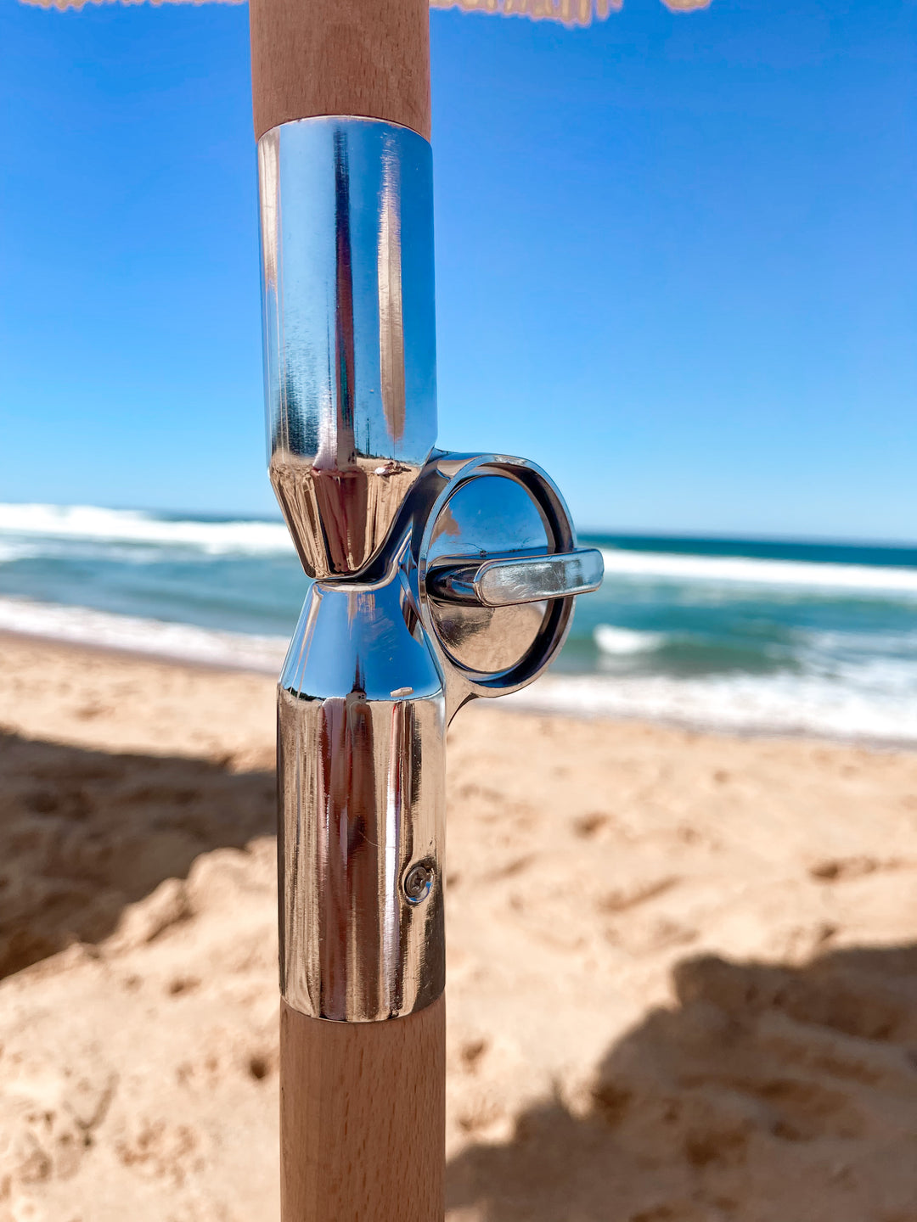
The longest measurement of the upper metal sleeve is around 90 mm.
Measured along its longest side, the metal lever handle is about 38 mm.
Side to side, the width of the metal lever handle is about 10 mm.
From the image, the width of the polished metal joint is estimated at 61 mm.
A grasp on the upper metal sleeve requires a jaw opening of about 33 mm.
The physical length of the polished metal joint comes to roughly 184 mm.
